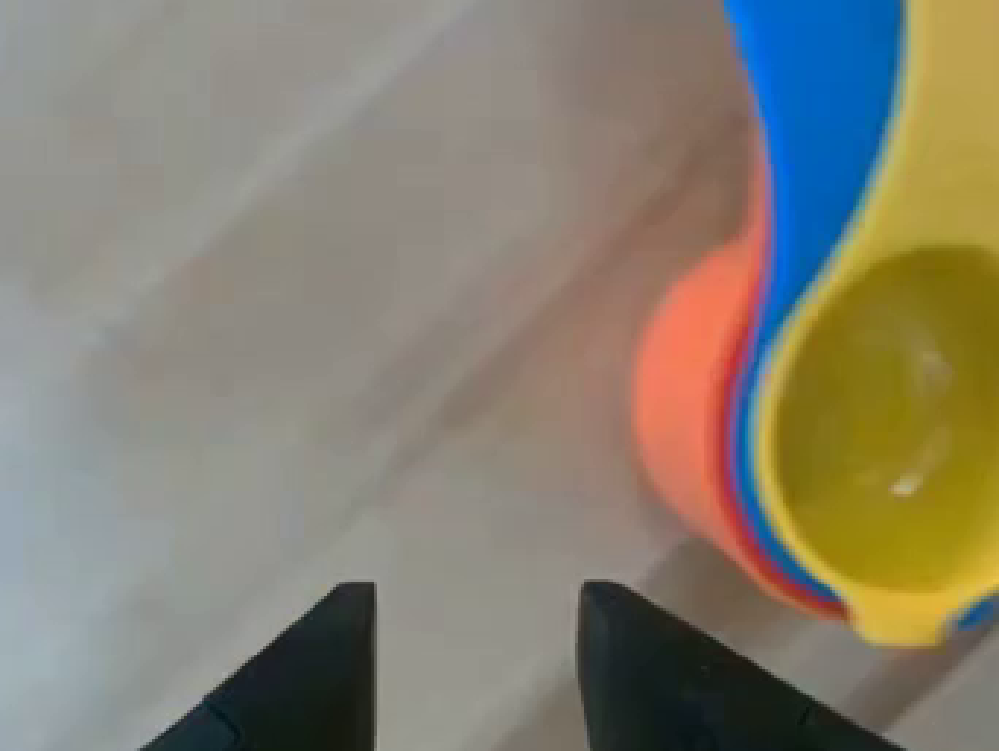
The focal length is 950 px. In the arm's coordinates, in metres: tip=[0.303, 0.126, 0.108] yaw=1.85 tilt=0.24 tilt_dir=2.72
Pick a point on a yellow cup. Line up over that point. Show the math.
Yellow cup: at (939, 416)
Where the gripper would land: (369, 463)
Error right in the picture: about 0.119 m
Error up in the picture: about 0.013 m
Picture right, in the arm's axes = (cos(yaw), sin(yaw)) = (cos(1.85), sin(1.85)) = (-0.276, 0.961)
Picture up, in the arm's axes = (-sin(yaw), cos(yaw)) = (-0.961, -0.276)
Move = error right * picture right + error up * picture up = 0.119 * (-0.276, 0.961) + 0.013 * (-0.961, -0.276) = (-0.045, 0.111) m
Target = tip + move = (0.303, 0.126) + (-0.045, 0.111) = (0.258, 0.237) m
Distance to move = sqrt((-0.045)^2 + 0.111^2) = 0.120 m
Lined up before the move (within 0.02 m)? 0.120 >= 0.02, so no
